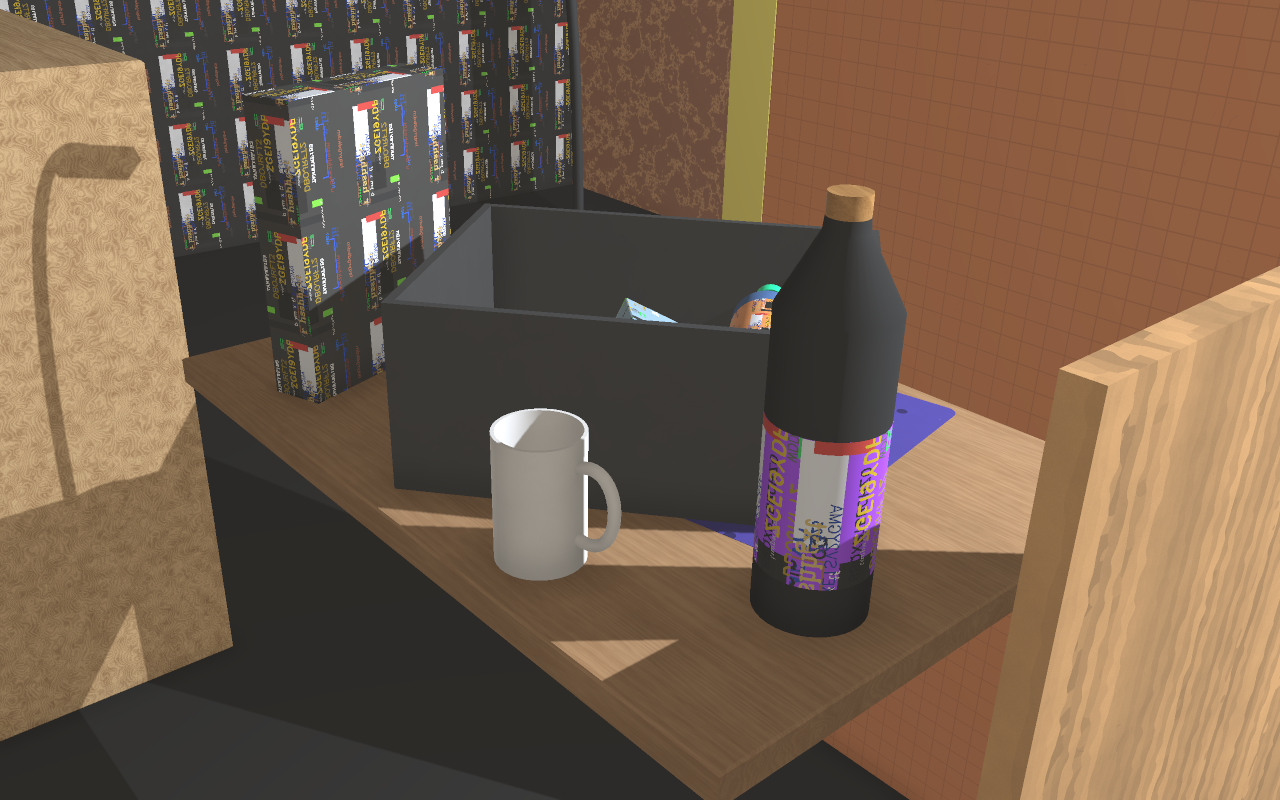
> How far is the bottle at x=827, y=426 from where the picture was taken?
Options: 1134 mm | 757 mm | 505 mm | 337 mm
757 mm
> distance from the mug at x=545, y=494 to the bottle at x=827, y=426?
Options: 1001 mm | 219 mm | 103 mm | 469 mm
219 mm
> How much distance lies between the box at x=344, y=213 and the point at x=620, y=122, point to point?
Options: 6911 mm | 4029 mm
4029 mm
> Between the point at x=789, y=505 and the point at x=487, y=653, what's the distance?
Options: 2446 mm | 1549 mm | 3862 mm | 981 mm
1549 mm
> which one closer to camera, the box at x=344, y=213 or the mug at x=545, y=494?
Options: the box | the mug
the mug
